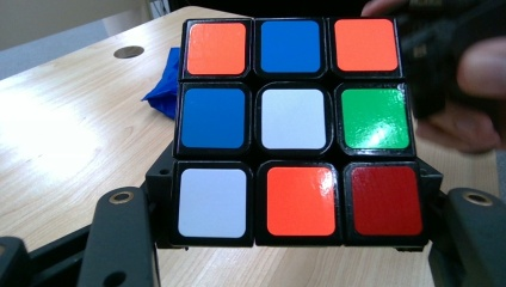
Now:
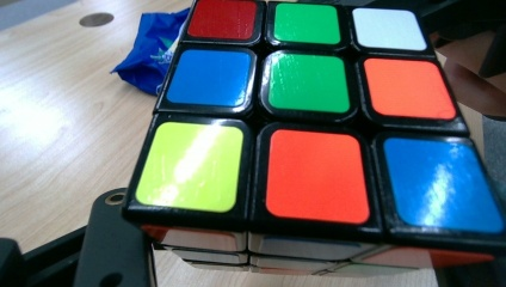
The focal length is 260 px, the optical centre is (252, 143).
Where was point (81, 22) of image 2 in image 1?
[115, 54]
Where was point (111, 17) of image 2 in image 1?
[142, 49]
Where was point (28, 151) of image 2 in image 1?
[66, 169]
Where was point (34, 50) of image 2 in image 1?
[74, 79]
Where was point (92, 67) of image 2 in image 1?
[124, 94]
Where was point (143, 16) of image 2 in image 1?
[172, 49]
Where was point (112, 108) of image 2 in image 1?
[141, 132]
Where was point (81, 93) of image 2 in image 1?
[114, 118]
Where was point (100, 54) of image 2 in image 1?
[132, 83]
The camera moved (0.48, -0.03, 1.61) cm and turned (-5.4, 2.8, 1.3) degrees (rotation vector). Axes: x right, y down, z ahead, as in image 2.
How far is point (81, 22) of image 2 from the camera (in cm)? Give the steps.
In image 1: (115, 54)
Lens distortion: small
With the camera's turn undone = (115, 54) rotated by (5.4, -2.8, -1.3) degrees = (90, 26)
Parallax in x = 90 - 81 = 9 px, too small to triangulate
Estimated depth ≈ 38.7 cm
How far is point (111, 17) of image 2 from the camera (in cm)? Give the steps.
In image 1: (142, 49)
Lens distortion: small
With the camera's turn undone = (142, 49) rotated by (5.4, -2.8, -1.3) degrees = (119, 21)
Parallax in x = 119 - 111 = 8 px, too small to triangulate
Estimated depth ≈ 40.0 cm
